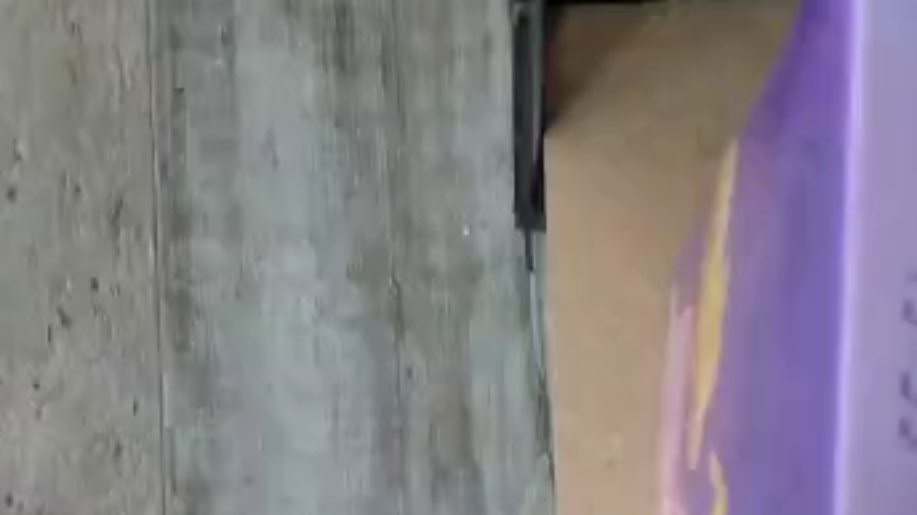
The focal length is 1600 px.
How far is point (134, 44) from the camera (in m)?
0.382
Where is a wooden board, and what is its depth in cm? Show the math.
Position in the image: (358, 500)
Edges: (165, 345), (527, 333)
Apparent size = sqrt((527 - 165)^2 + (345 - 333)^2) = 362 px
Physical size ≈ 8.5 cm
Depth = focal length * physical size / apparent size = 1600 * 8.5 / 362 = 37.6 cm
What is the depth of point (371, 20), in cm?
38.4
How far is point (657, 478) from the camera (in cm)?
30.1
